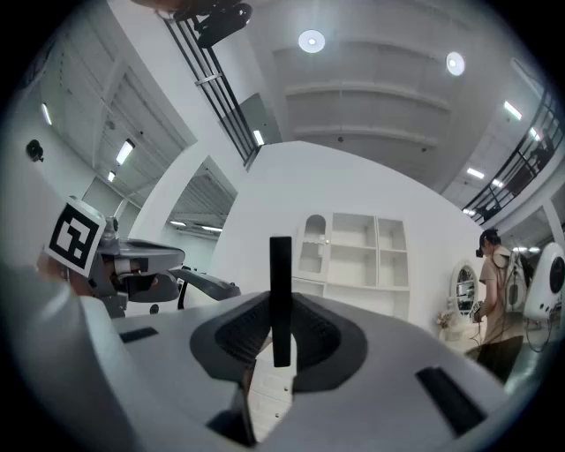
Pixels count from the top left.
1. Need to know how much deeper the surface at x=369, y=164 is than the surface at x=177, y=142.
0.44 meters.
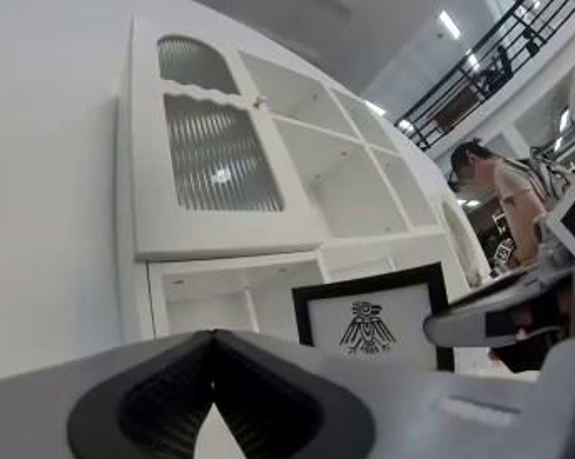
2. Need to know how much deeper the surface at x=335, y=44 is than the surface at x=35, y=256.
4.62 meters.
